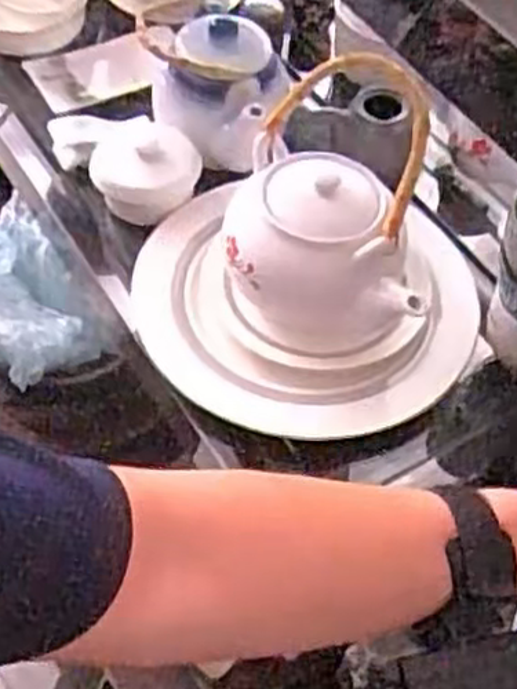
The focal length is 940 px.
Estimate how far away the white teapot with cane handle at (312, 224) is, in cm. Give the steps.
Endpoints: (326, 61), (326, 358)
Real span ~ 21.0 cm
Span in pixels = 358 - 61 = 297 px
Depth = focal length * real span / span in pixels = 940 * 21.0 / 297 = 66.5 cm
